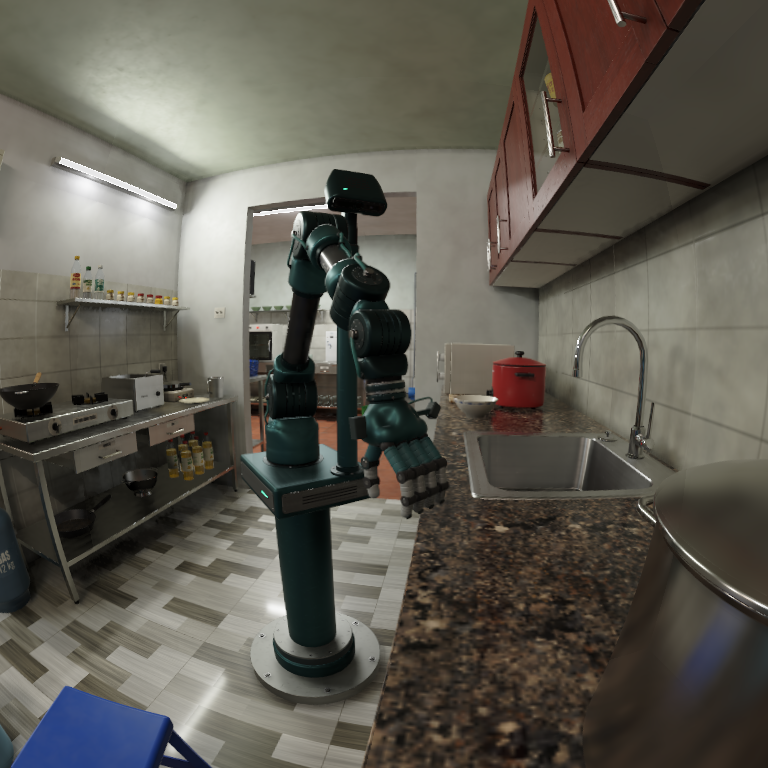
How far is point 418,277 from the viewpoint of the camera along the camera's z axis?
2.449 m

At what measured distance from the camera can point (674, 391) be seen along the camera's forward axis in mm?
785

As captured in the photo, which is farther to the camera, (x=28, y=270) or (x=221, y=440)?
(x=221, y=440)

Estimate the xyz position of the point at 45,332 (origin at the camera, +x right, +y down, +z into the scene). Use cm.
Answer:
(-185.4, -28.2, 156.2)

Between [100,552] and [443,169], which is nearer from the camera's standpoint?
[100,552]

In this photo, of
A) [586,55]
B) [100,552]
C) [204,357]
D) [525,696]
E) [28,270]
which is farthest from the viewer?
[204,357]

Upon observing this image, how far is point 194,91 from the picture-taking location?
1465 mm

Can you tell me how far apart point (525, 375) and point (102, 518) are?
2.231m

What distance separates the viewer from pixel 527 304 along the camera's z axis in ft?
7.714

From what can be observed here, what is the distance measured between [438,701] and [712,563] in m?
0.243

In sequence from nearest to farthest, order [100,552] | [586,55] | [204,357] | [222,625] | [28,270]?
[586,55] < [222,625] < [28,270] < [100,552] < [204,357]

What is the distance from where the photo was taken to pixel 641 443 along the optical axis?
80.9 cm

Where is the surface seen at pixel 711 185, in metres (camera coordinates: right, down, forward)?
(0.685, -0.415, 0.537)

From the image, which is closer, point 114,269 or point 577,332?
point 577,332

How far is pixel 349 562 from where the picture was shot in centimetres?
189.2

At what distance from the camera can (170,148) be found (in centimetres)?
203.4

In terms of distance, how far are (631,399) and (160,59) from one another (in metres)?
2.358

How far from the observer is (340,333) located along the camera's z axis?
93.0 centimetres

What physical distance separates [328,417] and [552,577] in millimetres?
5385

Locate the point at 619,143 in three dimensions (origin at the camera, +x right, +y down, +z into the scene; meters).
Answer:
(0.403, -0.412, 0.495)

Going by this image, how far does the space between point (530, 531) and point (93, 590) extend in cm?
194.1

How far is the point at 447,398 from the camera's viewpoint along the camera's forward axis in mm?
1903

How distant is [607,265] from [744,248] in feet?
2.473
